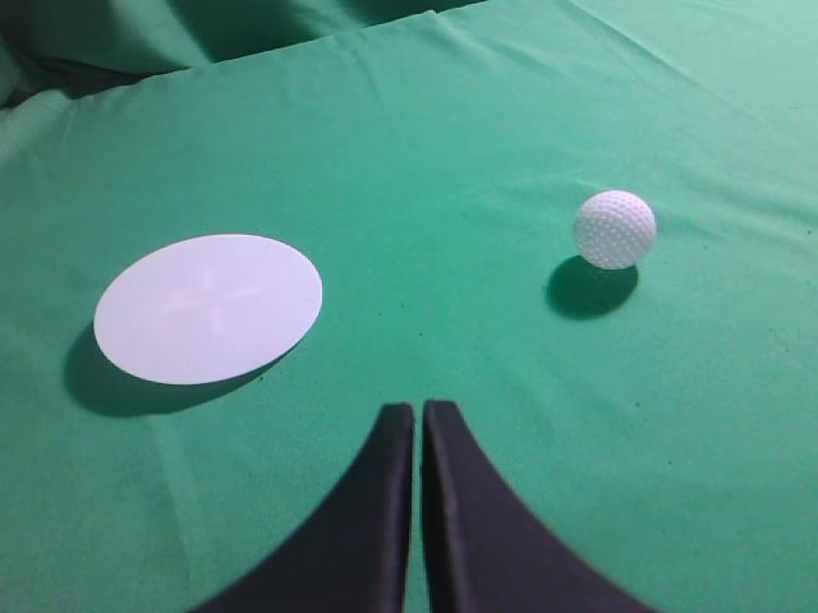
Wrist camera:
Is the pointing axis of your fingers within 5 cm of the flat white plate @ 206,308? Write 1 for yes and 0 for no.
0
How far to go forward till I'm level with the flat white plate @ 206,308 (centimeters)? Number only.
21.7
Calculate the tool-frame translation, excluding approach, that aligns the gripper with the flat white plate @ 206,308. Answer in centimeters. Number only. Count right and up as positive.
-11.5, -6.3
